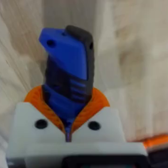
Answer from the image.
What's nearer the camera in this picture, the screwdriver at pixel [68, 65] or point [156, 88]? The screwdriver at pixel [68, 65], by the look of it.
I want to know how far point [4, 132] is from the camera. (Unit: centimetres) That's 29 centimetres.
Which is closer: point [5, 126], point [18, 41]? Point [18, 41] is closer to the camera.
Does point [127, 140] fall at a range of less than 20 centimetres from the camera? no
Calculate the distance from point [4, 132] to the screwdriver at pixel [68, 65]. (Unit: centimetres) That's roughly 21 centimetres.
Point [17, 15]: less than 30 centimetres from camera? yes
